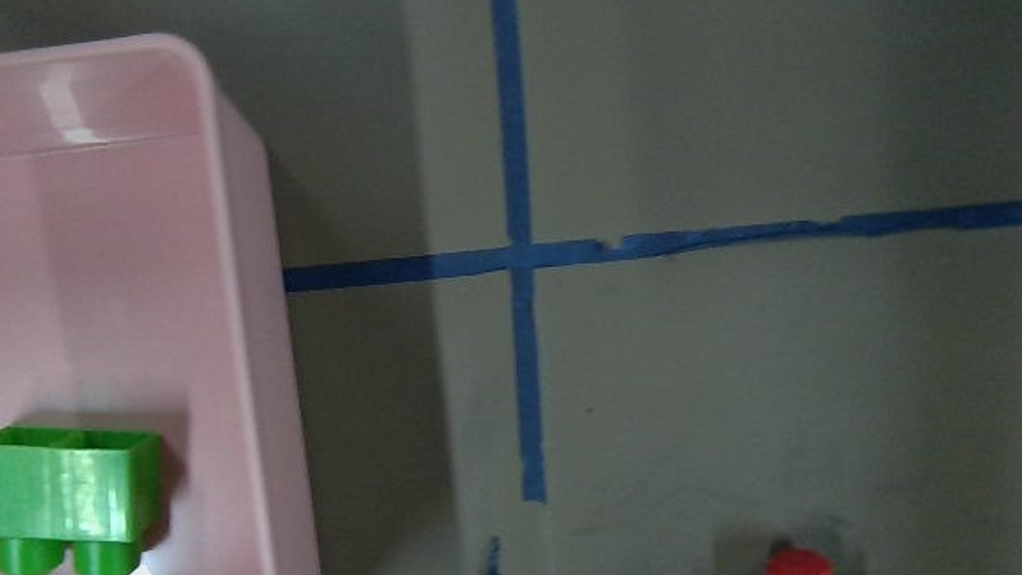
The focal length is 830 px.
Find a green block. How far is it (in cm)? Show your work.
Pixel: (50, 488)
Edges: (60, 560), (66, 430)
Size in the image = sqrt((66 - 60)^2 + (560 - 430)^2) = 130 px
Physical size ≈ 5.5 cm
Distance = focal length * physical size / size in the image = 830 * 5.5 / 130 = 35.1 cm
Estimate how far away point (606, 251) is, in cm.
34.2
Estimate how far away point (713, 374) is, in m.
0.349
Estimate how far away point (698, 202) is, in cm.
33.9
